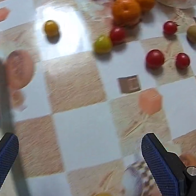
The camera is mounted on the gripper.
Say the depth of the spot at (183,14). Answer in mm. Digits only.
235

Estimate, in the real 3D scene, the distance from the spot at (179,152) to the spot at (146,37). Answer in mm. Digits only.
152

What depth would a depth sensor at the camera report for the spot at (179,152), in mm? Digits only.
188

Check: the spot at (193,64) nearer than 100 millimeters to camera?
nope

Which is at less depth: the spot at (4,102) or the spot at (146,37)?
spot at (4,102)

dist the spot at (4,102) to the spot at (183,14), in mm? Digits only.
287

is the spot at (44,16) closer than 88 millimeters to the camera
nope

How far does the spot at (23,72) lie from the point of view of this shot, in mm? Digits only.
196

